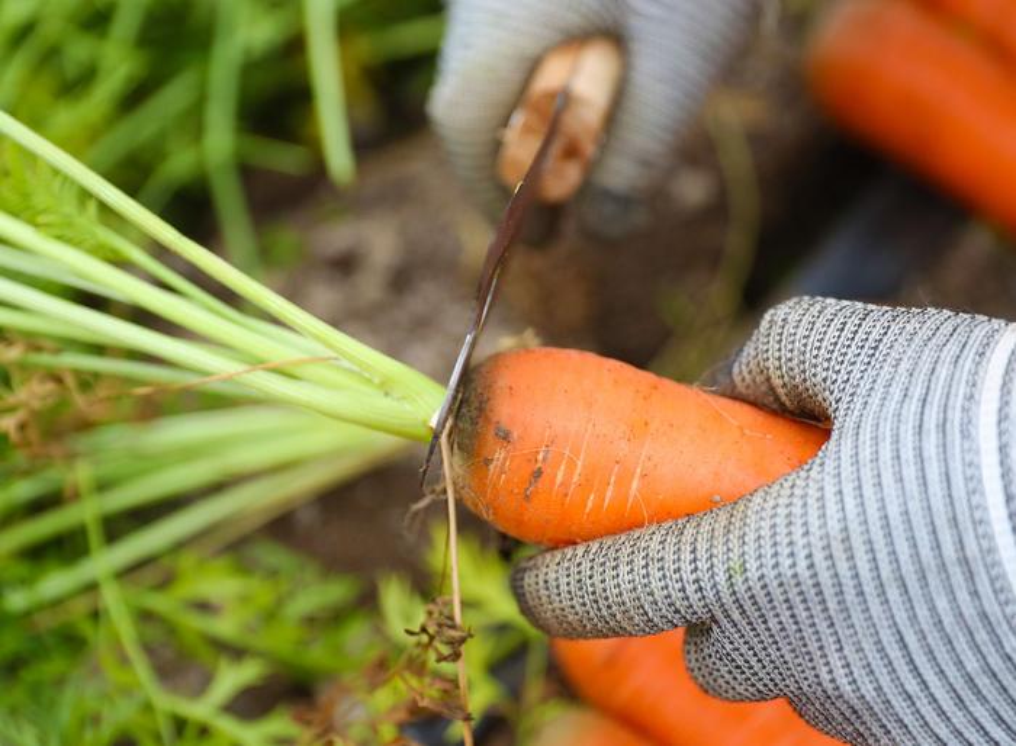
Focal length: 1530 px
How wide is the orange carrot at column 607, row 447, so I know how far to open the claw? [cm] Reply in plain English. The width across the orange carrot at column 607, row 447 works out to 5.4 cm.
How broad is the wooden knife handle? [cm] Reply in plain English. The wooden knife handle is approximately 3.0 cm in width.
Let me know the depth of the metal knife blade at column 492, row 275. [cm] Reply in plain English. The metal knife blade at column 492, row 275 is at a depth of 42.8 cm.
Can you tell how far the wooden knife handle is from the camera? [cm] Reply in plain English. Seen from the camera, the wooden knife handle lies at a depth of 51.8 cm.
